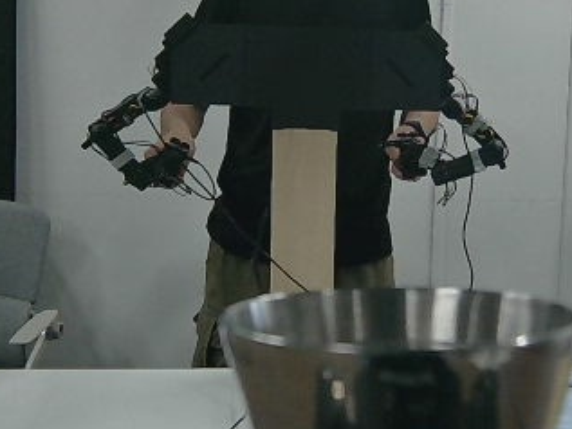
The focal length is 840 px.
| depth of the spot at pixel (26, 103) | 249.9 cm |
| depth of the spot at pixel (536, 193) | 264.5 cm |
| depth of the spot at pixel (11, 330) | 216.4 cm |
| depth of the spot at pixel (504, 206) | 264.6 cm |
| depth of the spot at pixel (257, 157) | 162.9 cm |
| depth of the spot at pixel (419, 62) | 122.4 cm |
